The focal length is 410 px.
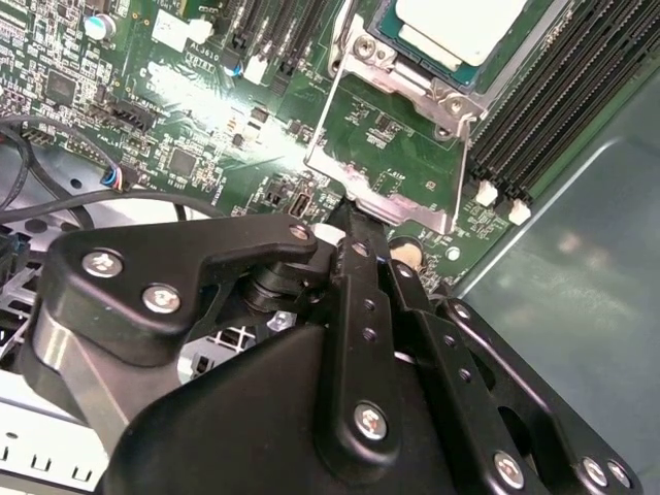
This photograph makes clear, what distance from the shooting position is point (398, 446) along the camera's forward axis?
6.1 centimetres

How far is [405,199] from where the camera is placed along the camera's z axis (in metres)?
0.203

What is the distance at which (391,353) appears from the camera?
8.1 cm

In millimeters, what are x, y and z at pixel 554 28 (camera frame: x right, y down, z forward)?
(91, -87, 162)

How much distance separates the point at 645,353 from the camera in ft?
0.777

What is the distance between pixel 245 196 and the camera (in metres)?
0.206

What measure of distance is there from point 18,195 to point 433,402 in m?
0.221

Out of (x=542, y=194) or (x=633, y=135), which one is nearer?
(x=633, y=135)

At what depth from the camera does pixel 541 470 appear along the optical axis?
8.5cm

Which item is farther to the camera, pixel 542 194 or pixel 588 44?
pixel 542 194

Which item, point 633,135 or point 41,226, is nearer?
point 633,135

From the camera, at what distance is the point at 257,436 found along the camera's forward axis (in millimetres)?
59

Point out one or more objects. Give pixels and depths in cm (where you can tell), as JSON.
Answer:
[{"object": "pale cpu", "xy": [464, 26], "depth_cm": 15.6}, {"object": "cpu cover", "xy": [402, 205]}]

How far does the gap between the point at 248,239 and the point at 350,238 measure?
41 millimetres

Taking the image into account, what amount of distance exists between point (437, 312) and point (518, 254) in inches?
4.29

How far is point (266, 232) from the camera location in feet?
0.347

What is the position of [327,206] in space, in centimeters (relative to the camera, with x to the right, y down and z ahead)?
(0.0, -2.0, 20.9)
